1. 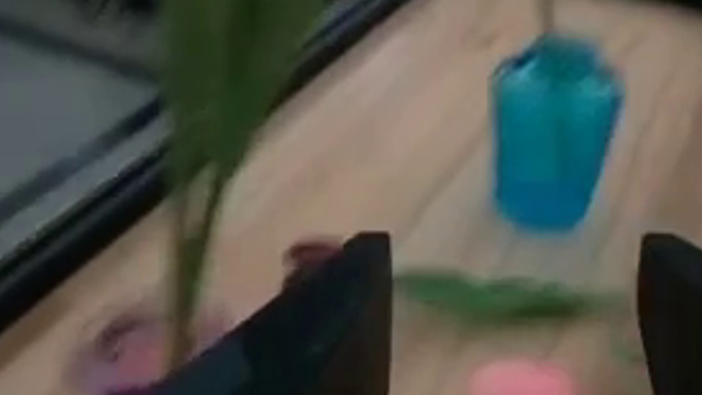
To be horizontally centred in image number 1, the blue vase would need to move left.
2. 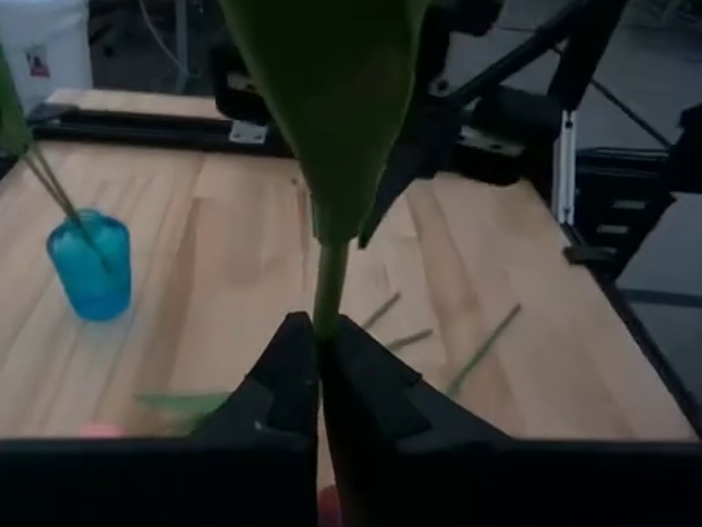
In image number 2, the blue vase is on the left.
